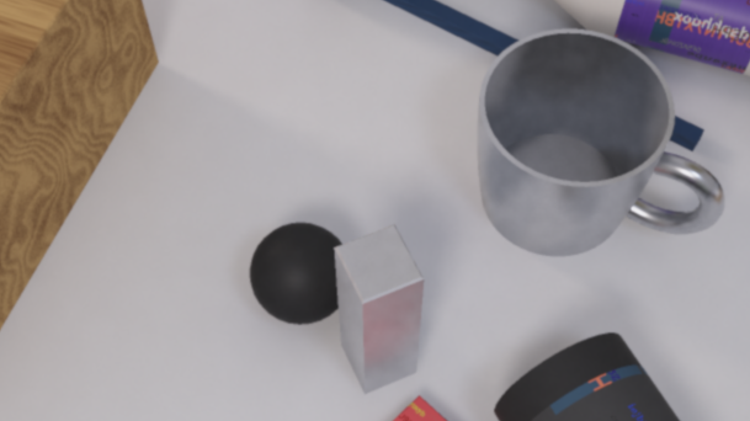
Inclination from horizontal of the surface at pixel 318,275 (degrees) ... 37
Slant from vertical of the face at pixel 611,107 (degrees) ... 6
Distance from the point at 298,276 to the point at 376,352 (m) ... 0.045
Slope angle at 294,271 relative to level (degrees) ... 25
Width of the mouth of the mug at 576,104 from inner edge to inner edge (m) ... 0.073
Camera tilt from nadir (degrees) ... 31
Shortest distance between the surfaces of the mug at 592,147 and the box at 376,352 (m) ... 0.060
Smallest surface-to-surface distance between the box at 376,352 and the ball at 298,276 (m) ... 0.007
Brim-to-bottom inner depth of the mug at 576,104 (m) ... 0.065
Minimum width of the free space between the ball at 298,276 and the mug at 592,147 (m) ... 0.066
